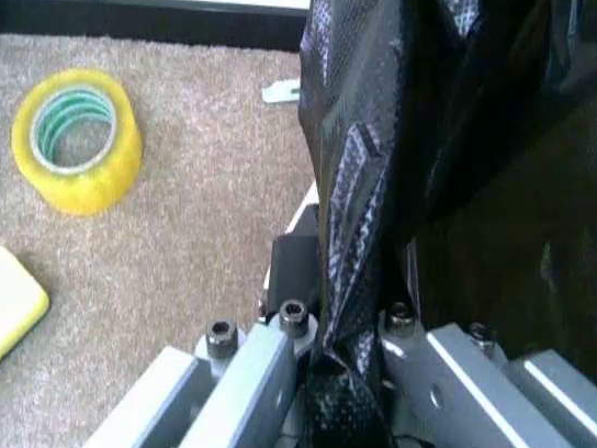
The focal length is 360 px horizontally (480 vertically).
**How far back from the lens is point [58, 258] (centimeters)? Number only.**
37.2

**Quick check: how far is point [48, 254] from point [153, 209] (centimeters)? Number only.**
11.1

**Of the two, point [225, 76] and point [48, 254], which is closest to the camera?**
point [48, 254]

